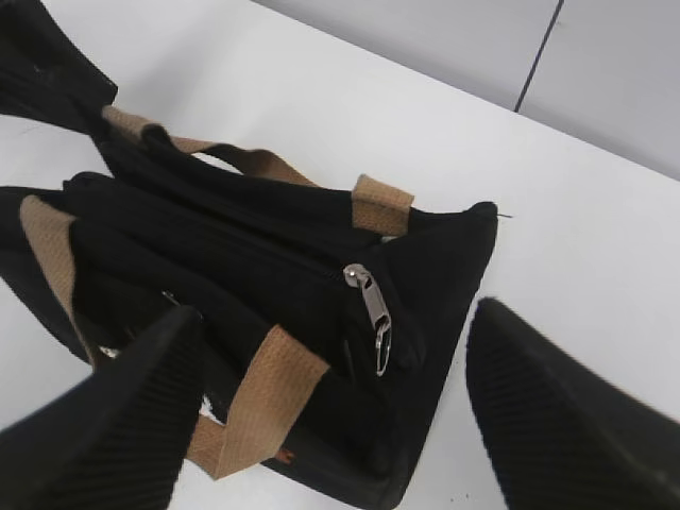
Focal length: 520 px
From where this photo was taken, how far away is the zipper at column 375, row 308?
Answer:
20.1 centimeters
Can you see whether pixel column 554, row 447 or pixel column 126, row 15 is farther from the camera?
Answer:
pixel column 126, row 15
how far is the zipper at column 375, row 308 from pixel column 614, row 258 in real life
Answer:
26.3 centimeters
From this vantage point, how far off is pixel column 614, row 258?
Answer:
38.6 centimeters
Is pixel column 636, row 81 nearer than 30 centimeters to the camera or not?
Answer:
no
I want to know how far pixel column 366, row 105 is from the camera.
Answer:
46.1 centimeters
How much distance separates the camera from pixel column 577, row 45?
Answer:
41.8 centimeters
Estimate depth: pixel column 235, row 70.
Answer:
48.7 centimeters
